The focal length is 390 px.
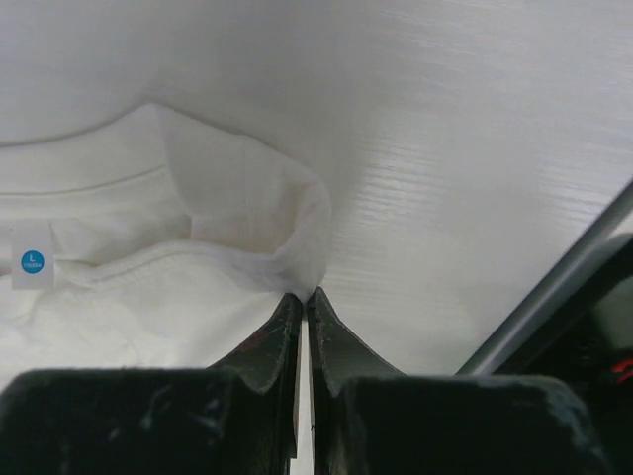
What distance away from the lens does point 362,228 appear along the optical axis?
0.135 metres

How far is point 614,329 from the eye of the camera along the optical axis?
161 millimetres

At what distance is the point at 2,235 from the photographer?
138 mm

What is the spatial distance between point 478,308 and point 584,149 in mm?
79

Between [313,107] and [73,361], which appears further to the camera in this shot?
[73,361]

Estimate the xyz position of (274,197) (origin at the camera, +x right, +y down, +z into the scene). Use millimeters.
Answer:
(-14, -14, 126)

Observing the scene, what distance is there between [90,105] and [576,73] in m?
0.130

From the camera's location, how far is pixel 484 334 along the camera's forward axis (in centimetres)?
18.0

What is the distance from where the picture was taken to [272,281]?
0.145 metres

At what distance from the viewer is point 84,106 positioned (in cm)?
11.0

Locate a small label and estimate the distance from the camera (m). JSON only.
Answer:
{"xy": [32, 259], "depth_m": 0.144}

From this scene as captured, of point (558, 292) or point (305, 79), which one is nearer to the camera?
point (305, 79)

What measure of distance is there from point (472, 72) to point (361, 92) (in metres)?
0.028

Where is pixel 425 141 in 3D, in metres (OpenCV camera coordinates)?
(0.031, -0.028, 0.110)

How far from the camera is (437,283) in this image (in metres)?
0.155

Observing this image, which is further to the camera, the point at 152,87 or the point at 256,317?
the point at 256,317

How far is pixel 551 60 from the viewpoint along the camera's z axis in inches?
3.66

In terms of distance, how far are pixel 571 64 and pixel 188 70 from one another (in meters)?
0.096
